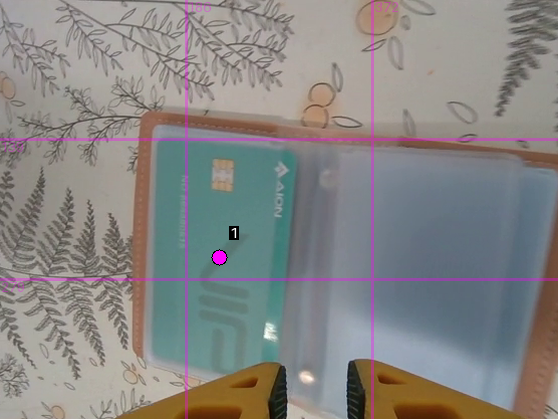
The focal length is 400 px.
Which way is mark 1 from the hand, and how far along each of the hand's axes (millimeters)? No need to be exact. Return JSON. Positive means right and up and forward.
{"right_mm": -36, "up_mm": 0, "forward_mm": 58}

